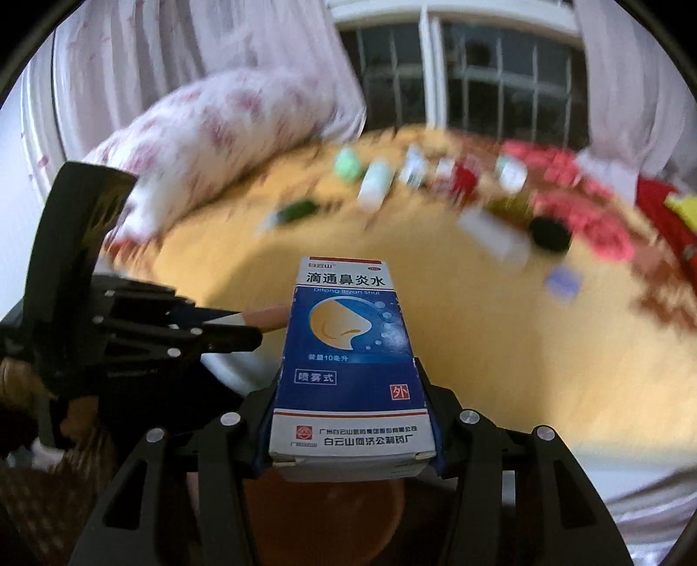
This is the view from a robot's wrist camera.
nearer the camera, the surface at (x=487, y=99) or the surface at (x=321, y=434):
The surface at (x=321, y=434)
nearer the camera, the surface at (x=159, y=483) or the surface at (x=478, y=129):
The surface at (x=159, y=483)
nearer the camera, the surface at (x=416, y=134) or the surface at (x=544, y=313):
The surface at (x=544, y=313)
the surface at (x=255, y=234) depth estimate:
0.310 m
Euclidean the surface at (x=478, y=129)–the surface at (x=487, y=99):
0.113 m
